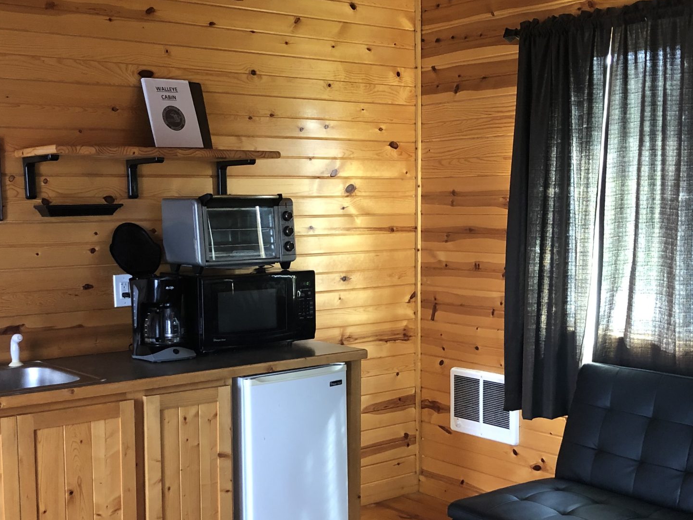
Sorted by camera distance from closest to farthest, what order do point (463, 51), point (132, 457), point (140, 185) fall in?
1. point (132, 457)
2. point (140, 185)
3. point (463, 51)

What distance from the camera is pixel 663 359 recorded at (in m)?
3.73

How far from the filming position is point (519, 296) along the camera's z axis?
4.20 meters

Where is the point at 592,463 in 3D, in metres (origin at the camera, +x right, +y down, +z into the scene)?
(0.90, 0.74, 3.61)

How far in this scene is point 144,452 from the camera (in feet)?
10.9

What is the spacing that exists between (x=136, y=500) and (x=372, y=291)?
1.80 metres

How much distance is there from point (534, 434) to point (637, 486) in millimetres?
894

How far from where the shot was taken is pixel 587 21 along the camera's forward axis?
3.96m

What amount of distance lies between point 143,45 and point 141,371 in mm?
1335

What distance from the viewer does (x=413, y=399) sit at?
494 centimetres

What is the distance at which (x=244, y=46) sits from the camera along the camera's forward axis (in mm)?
4263

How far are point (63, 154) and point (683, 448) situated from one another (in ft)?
7.71

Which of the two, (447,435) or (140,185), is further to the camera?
(447,435)

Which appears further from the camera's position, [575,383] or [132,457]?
[575,383]

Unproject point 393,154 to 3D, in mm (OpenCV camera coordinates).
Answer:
(227, -504, 4838)

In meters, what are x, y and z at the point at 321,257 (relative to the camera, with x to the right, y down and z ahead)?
(-0.12, -0.01, 4.57)

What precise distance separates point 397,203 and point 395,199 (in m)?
0.02

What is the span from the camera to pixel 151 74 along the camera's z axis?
13.0ft

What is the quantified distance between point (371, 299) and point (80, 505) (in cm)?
196

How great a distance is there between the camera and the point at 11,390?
3490mm

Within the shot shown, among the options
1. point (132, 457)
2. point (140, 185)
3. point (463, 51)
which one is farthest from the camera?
point (463, 51)

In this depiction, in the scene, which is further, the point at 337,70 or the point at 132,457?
the point at 337,70

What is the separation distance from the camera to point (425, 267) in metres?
4.89
